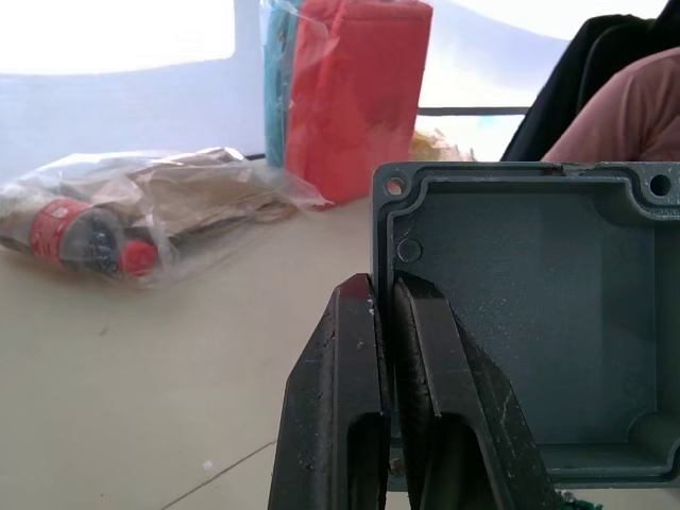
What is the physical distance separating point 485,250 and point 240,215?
360 millimetres

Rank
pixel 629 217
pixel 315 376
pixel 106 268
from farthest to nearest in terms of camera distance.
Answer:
pixel 106 268
pixel 629 217
pixel 315 376

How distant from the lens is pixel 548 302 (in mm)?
106

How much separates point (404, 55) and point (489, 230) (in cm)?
41.0

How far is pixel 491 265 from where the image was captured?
10.5cm

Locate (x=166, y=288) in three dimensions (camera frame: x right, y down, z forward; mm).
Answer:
(-146, 29, 350)

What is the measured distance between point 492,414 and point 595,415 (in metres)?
0.066

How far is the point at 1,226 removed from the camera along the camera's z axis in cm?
33.0

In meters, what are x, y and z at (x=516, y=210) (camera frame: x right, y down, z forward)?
(0.044, -0.011, 0.104)

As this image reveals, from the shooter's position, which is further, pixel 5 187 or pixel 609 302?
pixel 5 187

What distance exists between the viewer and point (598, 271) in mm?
105

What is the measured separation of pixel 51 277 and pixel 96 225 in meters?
0.062

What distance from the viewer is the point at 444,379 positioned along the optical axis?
0.062 meters

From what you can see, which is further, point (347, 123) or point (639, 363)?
point (347, 123)

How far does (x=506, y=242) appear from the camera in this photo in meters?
0.105

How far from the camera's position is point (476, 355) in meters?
0.067

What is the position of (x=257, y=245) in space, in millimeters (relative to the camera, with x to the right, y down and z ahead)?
(-83, -9, 421)

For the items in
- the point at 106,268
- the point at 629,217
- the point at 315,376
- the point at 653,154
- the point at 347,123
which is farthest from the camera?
the point at 653,154

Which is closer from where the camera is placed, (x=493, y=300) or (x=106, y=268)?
(x=493, y=300)

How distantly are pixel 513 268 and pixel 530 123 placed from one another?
3.140 ft

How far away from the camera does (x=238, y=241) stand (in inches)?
16.52

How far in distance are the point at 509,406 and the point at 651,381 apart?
70 millimetres

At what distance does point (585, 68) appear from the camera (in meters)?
0.780
